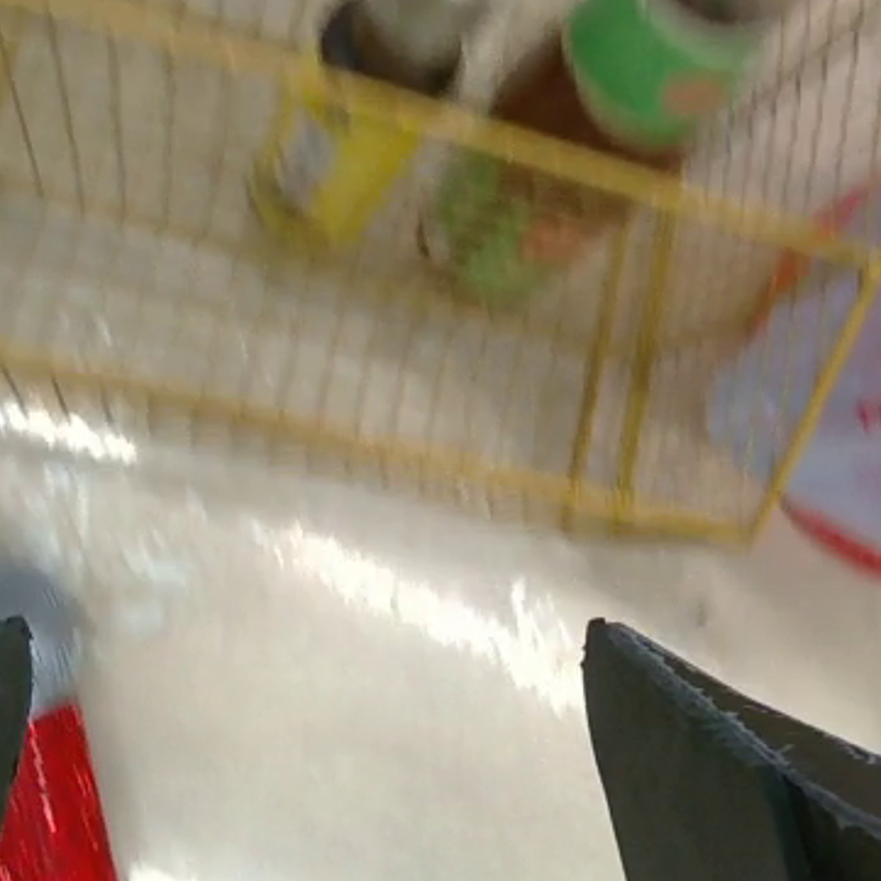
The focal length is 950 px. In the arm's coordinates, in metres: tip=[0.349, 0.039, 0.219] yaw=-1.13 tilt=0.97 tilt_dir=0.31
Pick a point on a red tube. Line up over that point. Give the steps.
Red tube: at (52, 874)
Spot straight below the gripper: (214, 609)
Gap right in the picture ≈ -0.051 m
Gap up in the picture ≈ -0.082 m
Picture right, in the arm's axes = (cos(yaw), sin(yaw)) = (cos(-1.13), sin(-1.13)) = (0.427, -0.904)
Picture up, in the arm's axes = (-sin(yaw), cos(yaw)) = (0.904, 0.427)
Move = gap right × picture right + gap up × picture up = -0.051 × (0.427, -0.904) + (-0.082) × (0.904, 0.427) = (-0.096, 0.011) m
Goal = tip + move = (0.349, 0.039) + (-0.096, 0.011) = (0.253, 0.050) m
Length of the move = √((-0.096)² + 0.011²) = 0.097 m
Lined up already (within 0.02 m)? 0.097 ≥ 0.02, so no
